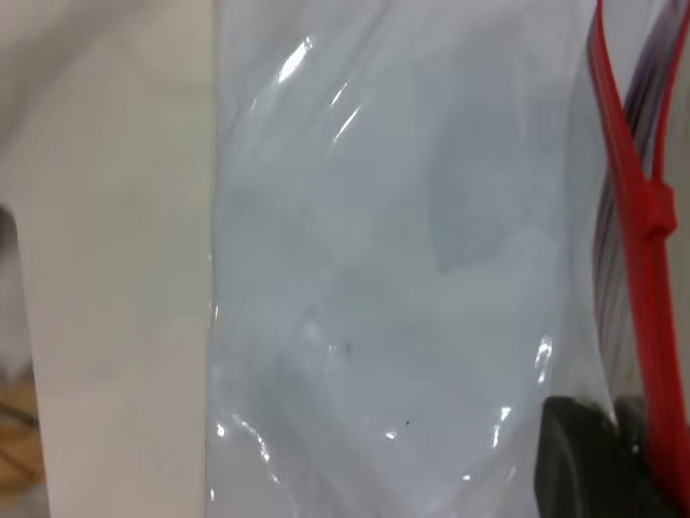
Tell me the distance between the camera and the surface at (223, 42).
roughly 346mm
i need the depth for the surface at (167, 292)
roughly 316mm
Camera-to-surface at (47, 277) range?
roughly 385mm
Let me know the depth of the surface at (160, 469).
roughly 285mm
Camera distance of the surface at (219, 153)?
roughly 322mm
